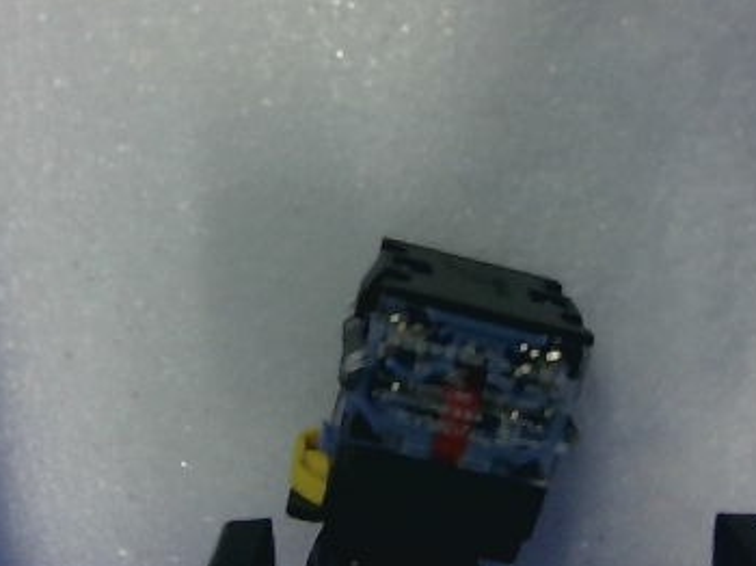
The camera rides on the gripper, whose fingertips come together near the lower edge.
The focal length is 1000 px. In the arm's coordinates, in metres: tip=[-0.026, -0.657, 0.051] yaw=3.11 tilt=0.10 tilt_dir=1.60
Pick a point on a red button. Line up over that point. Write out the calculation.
Red button: pixel (450, 441)
Where the gripper would land: (489, 563)
Error right in the picture ≈ -0.007 m
Error up in the picture ≈ 0.023 m
Picture right, in the arm's axes = (cos(yaw), sin(yaw)) = (cos(3.11), sin(3.11)) = (-1.000, 0.032)
Picture up, in the arm's axes = (-sin(yaw), cos(yaw)) = (-0.032, -1.000)
Move = error right * picture right + error up * picture up = -0.007 * (-1.000, 0.032) + 0.023 * (-0.032, -1.000) = (0.006, -0.023) m
Goal = tip + move = (-0.026, -0.657) + (0.006, -0.023) = (-0.020, -0.680) m
Distance to move = sqrt(0.006^2 + (-0.023)^2) = 0.024 m
Lined up already (within 0.02 m)? 0.024 >= 0.02, so no
